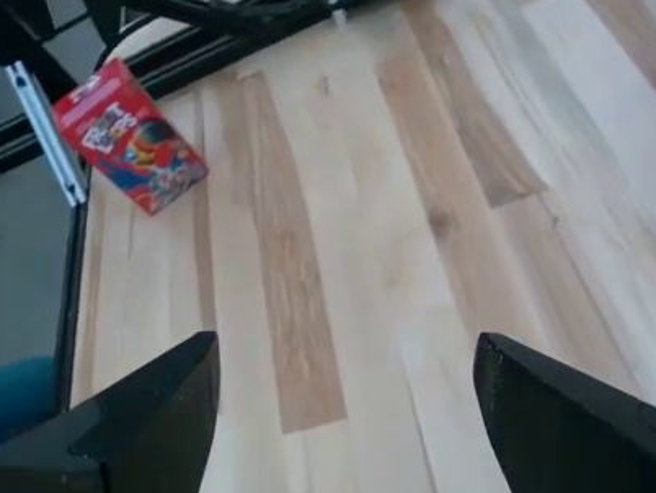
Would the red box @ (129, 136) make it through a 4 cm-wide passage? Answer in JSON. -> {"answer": false}
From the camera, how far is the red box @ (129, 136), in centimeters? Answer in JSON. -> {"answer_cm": 43.8}
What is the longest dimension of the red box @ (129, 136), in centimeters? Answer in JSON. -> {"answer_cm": 12.2}
